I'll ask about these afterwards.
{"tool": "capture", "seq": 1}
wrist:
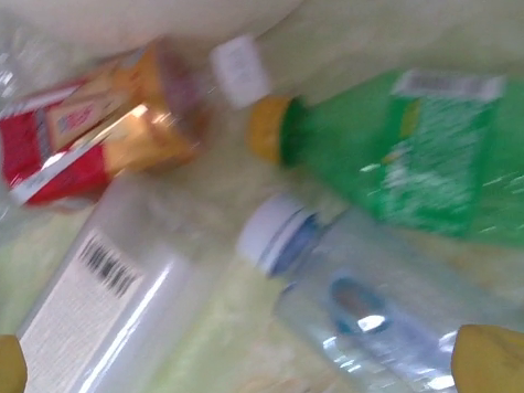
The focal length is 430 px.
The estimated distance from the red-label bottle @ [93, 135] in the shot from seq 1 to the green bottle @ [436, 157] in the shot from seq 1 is 136 millimetres.
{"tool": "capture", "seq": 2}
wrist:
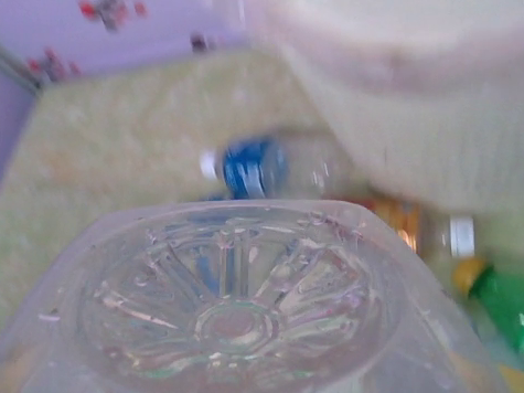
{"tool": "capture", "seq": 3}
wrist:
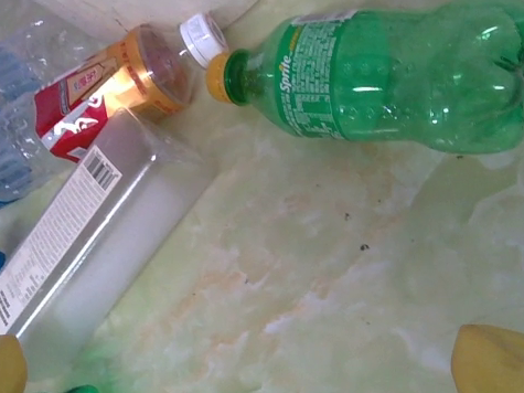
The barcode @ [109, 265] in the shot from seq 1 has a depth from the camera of 169 millimetres.
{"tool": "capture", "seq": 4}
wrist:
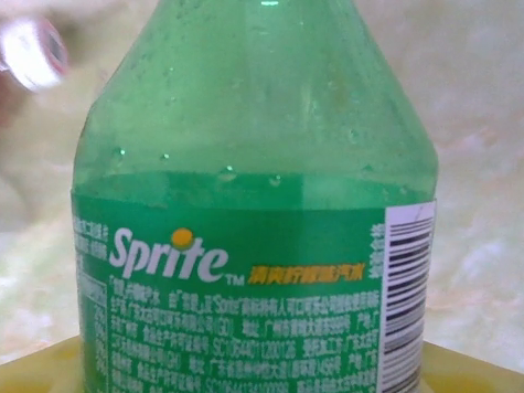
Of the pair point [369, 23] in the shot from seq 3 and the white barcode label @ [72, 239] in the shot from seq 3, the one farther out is the white barcode label @ [72, 239] in the shot from seq 3.
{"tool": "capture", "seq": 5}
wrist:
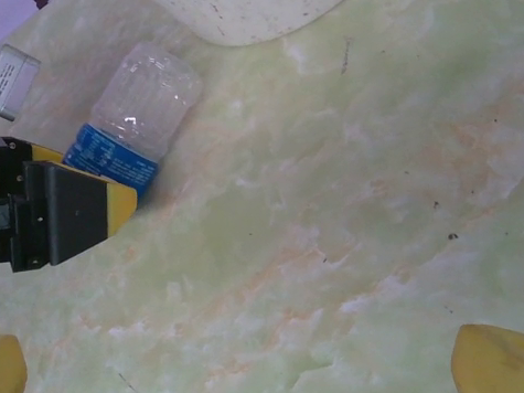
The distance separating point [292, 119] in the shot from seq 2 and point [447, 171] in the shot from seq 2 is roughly 243 millimetres.
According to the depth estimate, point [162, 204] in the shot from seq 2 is 548 millimetres from the camera.
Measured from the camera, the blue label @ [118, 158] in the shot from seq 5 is 300 millimetres away.
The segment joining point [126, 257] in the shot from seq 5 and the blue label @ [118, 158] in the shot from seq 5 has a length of 79 millimetres.
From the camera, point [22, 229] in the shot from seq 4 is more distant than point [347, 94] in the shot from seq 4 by 154 millimetres.
